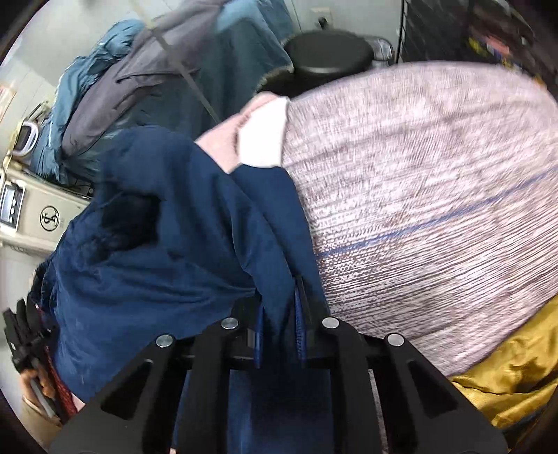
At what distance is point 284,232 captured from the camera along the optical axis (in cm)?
14.4

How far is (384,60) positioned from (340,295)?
0.808 metres

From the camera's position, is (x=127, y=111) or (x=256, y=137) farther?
(x=127, y=111)

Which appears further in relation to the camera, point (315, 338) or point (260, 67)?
point (260, 67)

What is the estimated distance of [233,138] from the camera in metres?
0.217

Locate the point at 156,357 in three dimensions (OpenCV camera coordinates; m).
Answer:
(-0.041, 0.043, 0.054)

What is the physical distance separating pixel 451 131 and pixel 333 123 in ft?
0.365

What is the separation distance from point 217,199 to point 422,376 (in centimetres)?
14.3

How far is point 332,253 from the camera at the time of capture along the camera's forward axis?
16.7 centimetres

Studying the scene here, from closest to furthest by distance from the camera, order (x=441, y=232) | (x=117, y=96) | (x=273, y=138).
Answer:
1. (x=441, y=232)
2. (x=273, y=138)
3. (x=117, y=96)

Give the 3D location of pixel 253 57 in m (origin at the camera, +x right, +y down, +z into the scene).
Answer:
(-0.061, -0.430, 0.411)

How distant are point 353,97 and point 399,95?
45mm

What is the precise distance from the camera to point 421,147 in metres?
0.137

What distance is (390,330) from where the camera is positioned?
13.4 cm

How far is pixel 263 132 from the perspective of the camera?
196 millimetres

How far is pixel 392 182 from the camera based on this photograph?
0.150 m

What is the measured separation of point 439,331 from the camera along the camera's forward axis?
111mm

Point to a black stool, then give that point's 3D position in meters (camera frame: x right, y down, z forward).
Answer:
[328,52], at (0.171, -0.597, 0.535)

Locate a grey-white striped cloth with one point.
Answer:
(419, 210)
